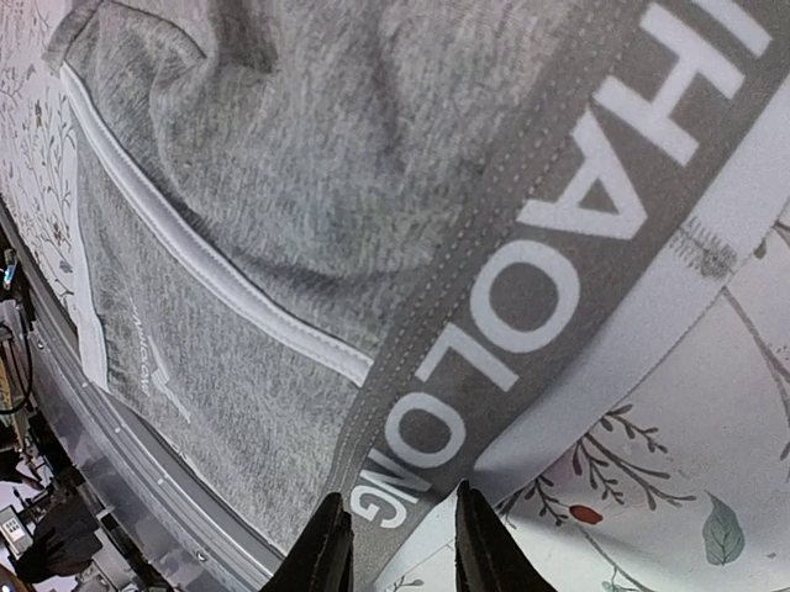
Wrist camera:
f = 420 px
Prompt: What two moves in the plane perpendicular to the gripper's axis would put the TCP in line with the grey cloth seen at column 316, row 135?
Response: 1.7 cm to the left; 8.2 cm up.

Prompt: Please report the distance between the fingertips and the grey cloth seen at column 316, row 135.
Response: Roughly 8.7 cm.

